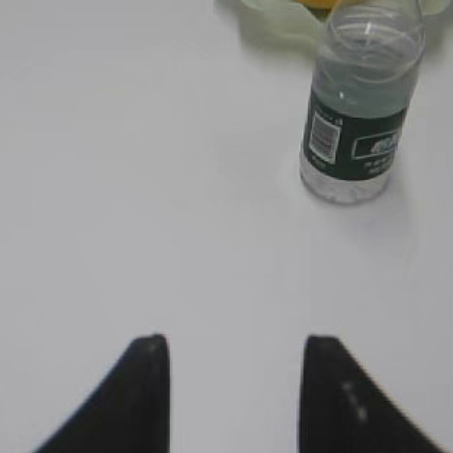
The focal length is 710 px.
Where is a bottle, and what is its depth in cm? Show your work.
Location: (370, 51)
Edges: (318, 50), (416, 73)
Size in pixels = sqrt((416 - 318)^2 + (73 - 50)^2) = 101 px
True size: about 5.4 cm
Distance from the camera = focal length * true size / size in pixels = 710 * 5.4 / 101 = 38.0 cm
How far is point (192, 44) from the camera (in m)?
0.566
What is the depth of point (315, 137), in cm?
42.9
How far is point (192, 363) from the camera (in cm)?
38.3
